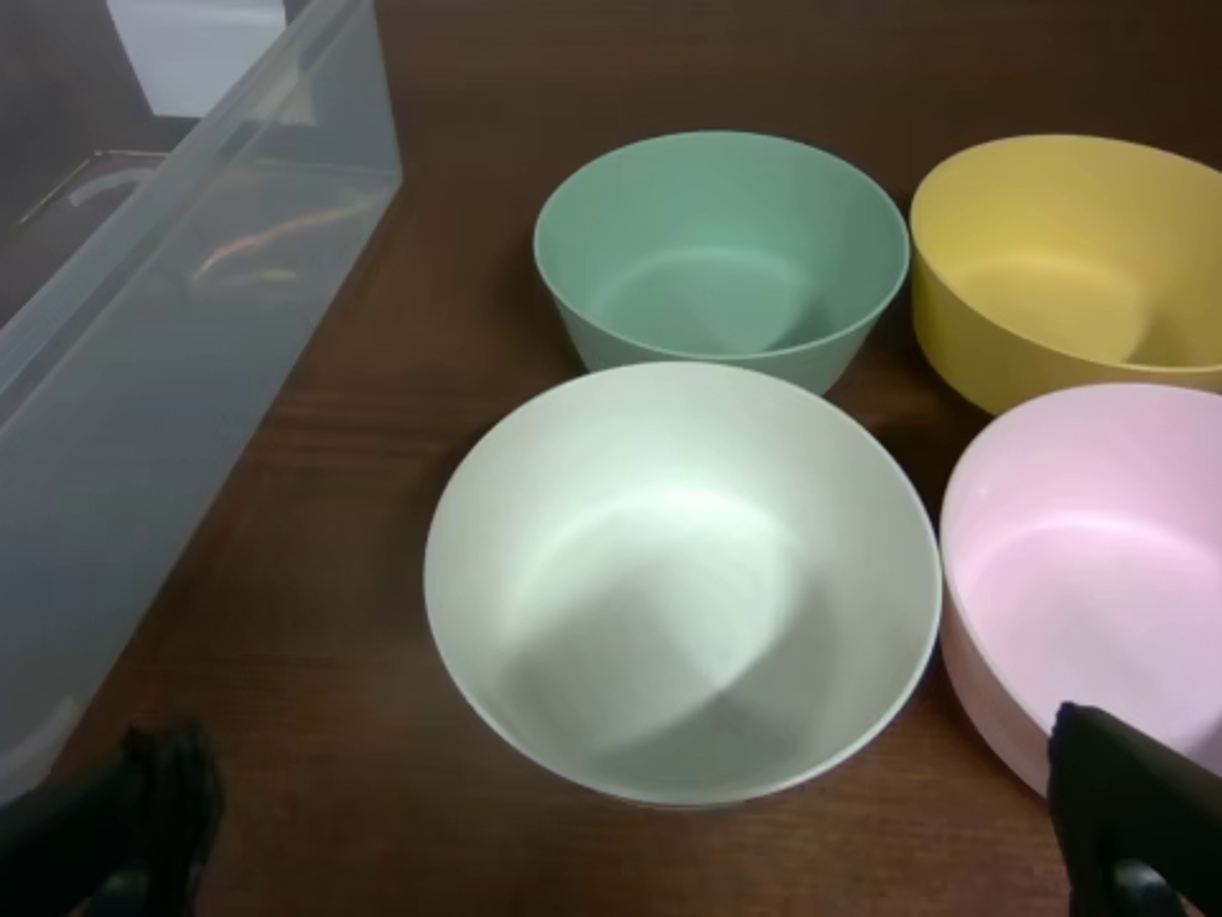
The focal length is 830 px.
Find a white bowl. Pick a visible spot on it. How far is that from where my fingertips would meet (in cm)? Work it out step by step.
Where the fingertips would meet: at (612, 758), depth: about 9.5 cm
White bowl: at (686, 584), depth: about 24.0 cm
Forward = object depth - fingertip depth = 24.0 - 9.5 = 14.5 cm
Right of the fingertips: about 2.1 cm
Down from the fingertips: about 0.3 cm
Distance = sqrt(forward^2 + right^2 + down^2) = sqrt(14.5^2 + 2.1^2 + 0.3^2) = 14.7 cm
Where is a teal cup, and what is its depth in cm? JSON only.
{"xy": [719, 240], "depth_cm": 33.0}
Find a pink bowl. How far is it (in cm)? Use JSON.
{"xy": [1190, 551], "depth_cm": 23.3}
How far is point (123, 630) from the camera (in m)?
0.23
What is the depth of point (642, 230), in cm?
32.1
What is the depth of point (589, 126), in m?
0.41
